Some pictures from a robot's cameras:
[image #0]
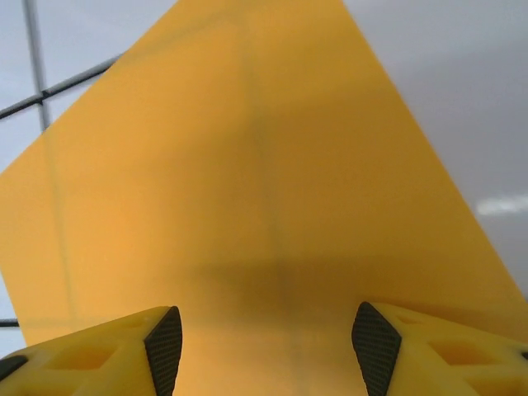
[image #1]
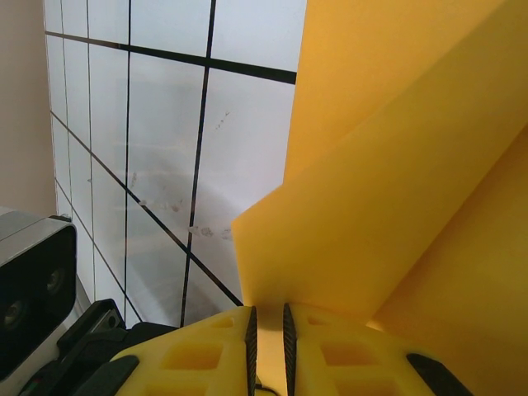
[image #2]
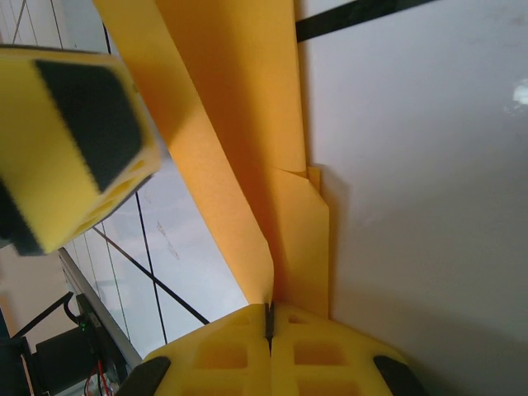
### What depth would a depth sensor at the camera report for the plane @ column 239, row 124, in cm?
7.9

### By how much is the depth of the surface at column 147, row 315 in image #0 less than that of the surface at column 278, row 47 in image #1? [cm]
3.1

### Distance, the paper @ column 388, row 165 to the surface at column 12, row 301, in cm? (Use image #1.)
11.8

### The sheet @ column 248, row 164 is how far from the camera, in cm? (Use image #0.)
10.4

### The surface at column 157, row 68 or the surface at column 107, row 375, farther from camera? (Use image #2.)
surface at column 107, row 375

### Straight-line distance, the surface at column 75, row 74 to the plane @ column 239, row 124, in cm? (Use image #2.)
3.5

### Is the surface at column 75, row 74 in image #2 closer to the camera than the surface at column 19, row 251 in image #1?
Yes

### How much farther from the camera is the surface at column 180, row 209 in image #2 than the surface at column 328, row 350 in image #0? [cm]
3.9

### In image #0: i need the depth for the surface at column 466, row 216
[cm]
8.1

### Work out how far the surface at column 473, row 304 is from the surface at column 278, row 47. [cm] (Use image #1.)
9.6

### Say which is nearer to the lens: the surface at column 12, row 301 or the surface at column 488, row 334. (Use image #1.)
surface at column 488, row 334

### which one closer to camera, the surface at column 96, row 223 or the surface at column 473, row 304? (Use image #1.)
surface at column 473, row 304

